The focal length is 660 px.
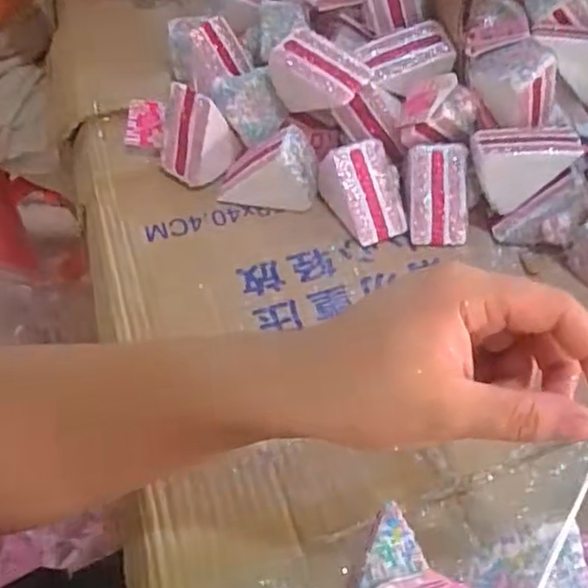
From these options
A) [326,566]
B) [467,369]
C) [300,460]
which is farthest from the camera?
[300,460]

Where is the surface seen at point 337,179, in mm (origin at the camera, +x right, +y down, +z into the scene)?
(41, -103, 585)

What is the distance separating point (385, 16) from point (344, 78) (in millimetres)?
121

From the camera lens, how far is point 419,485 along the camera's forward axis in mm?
427

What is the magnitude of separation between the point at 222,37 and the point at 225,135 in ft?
0.468

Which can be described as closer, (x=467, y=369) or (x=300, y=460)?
(x=467, y=369)

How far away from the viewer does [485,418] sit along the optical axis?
26.5 cm

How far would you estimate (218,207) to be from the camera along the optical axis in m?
0.619

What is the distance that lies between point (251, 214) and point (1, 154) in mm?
652

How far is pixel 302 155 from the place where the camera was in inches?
23.24

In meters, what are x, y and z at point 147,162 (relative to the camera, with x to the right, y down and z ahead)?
(-0.140, -0.130, 0.660)

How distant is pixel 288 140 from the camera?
22.74 inches

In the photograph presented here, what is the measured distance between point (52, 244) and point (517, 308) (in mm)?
1670

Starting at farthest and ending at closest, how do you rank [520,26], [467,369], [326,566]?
[520,26] → [326,566] → [467,369]

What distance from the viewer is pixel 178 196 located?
64.0cm

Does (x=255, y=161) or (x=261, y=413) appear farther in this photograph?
(x=255, y=161)

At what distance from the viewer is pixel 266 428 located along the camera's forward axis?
29.9 centimetres

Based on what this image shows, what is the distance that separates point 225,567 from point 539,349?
0.225 metres

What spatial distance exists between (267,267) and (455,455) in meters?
0.227

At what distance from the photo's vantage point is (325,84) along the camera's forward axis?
22.59 inches

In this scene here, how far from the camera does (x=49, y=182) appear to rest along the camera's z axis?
1102 mm

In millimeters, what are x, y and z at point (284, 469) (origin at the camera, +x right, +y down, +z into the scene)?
(-3, 112, 438)

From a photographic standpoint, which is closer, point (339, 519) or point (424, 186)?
point (339, 519)
